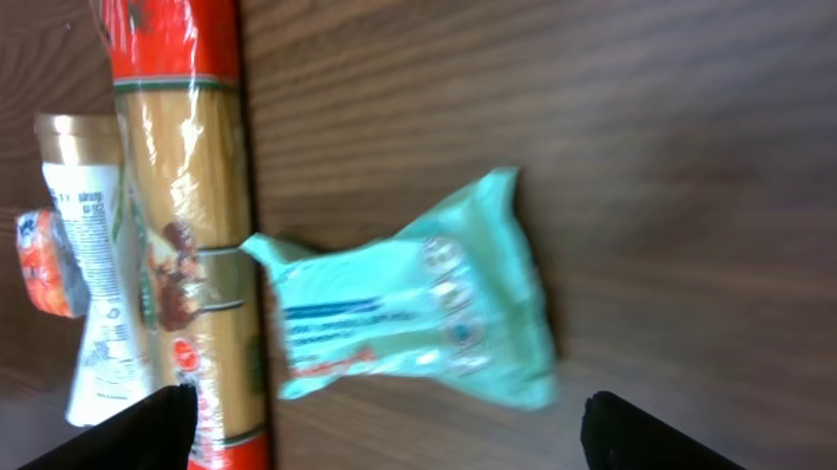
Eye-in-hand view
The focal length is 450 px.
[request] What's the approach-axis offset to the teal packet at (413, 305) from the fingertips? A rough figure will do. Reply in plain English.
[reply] Measured along the approach axis, the fingertips are short of the teal packet at (413, 305) by 7 cm.
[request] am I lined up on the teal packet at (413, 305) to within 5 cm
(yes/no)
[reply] Yes
